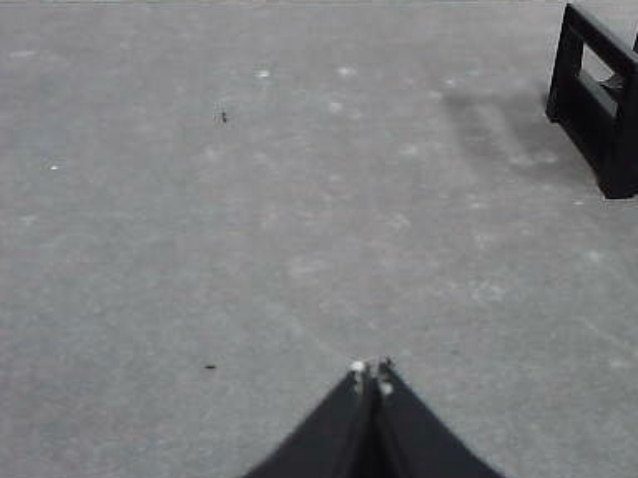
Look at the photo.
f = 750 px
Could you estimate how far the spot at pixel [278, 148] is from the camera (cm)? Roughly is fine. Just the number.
47
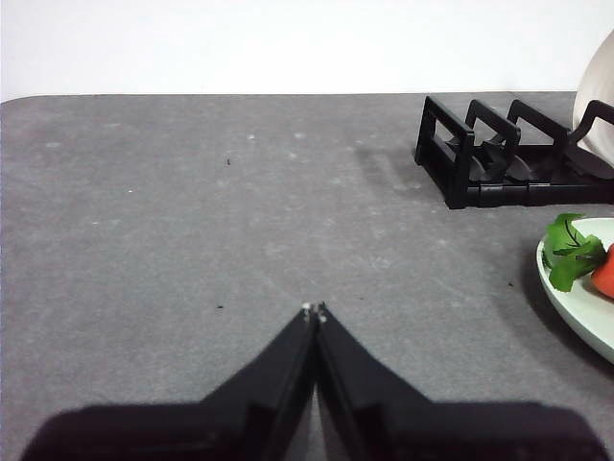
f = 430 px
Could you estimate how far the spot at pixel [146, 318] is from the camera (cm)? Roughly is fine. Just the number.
29
